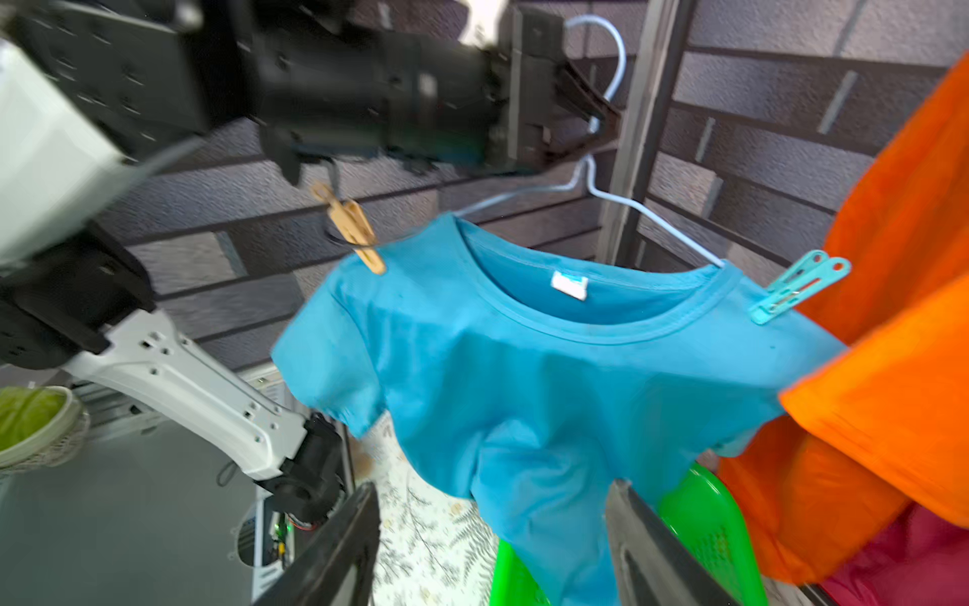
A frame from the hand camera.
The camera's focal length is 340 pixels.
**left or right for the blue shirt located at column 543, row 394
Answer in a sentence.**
Horizontally, the blue shirt located at column 543, row 394 is offset from the gripper to the right.

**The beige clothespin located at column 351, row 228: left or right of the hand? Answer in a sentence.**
Relative to my fingers, the beige clothespin located at column 351, row 228 is on my left.

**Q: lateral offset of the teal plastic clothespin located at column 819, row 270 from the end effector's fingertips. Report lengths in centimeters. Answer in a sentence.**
Centering the tool tip on the teal plastic clothespin located at column 819, row 270 calls for a sideways translation of 21 centimeters to the right.

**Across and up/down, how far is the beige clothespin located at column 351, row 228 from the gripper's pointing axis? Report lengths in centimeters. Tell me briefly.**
You'd move 11 centimeters to the left and 2 centimeters up.

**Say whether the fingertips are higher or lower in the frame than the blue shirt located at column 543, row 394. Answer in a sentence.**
The fingertips are lower in the frame.

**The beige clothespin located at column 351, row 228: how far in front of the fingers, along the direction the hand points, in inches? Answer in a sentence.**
Only counting the approach direction, the beige clothespin located at column 351, row 228 is forward of the fingertip plane by 8 inches.

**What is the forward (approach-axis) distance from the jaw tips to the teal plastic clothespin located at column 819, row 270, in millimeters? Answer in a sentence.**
Projected onto the approach axis, the distance from the fingertips to the teal plastic clothespin located at column 819, row 270 comes to 144 millimeters.

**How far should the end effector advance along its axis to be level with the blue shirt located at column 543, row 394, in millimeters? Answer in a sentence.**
Measured along the approach axis, the fingertips are short of the blue shirt located at column 543, row 394 by 161 millimeters.

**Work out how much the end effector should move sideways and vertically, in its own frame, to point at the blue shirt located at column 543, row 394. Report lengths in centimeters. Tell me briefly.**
Shift 4 centimeters to the right and 10 centimeters down.

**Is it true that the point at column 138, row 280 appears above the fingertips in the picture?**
Yes.

